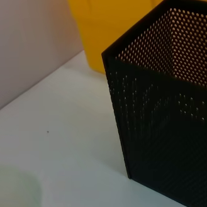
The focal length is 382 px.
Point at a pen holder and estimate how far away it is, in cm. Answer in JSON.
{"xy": [195, 121], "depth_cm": 20.3}
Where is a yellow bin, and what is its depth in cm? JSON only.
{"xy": [127, 7], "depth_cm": 30.0}
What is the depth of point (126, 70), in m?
0.209
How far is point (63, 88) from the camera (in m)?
0.378
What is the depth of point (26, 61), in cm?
35.9
